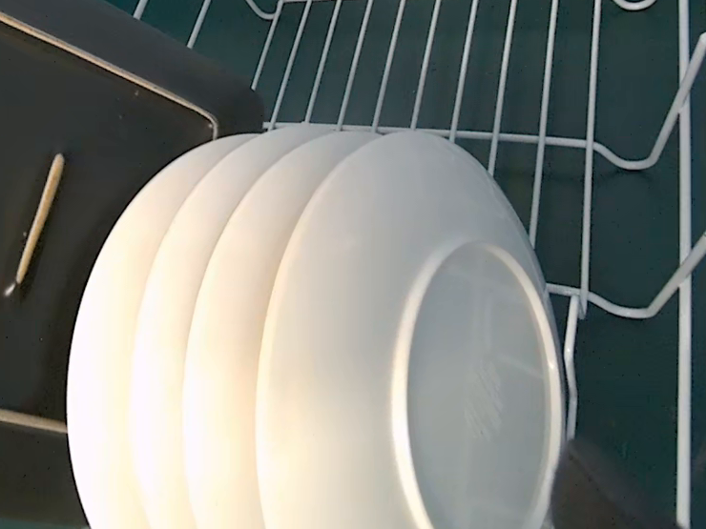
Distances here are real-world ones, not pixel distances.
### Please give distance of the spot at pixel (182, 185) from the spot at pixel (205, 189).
0.4 inches

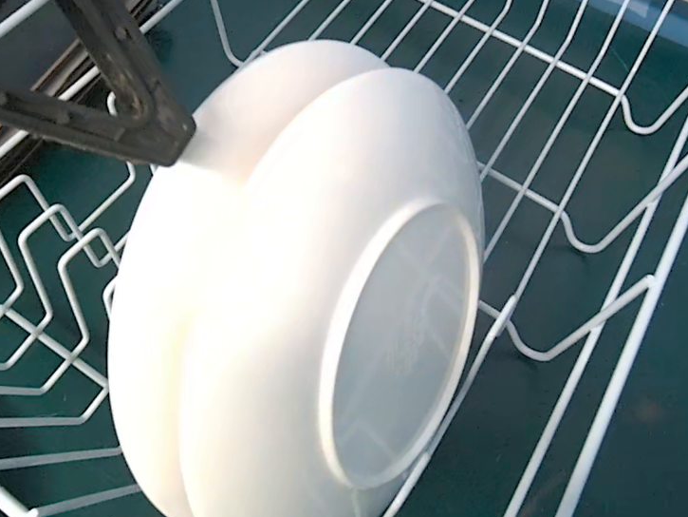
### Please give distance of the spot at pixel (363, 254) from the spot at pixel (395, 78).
2.5 inches

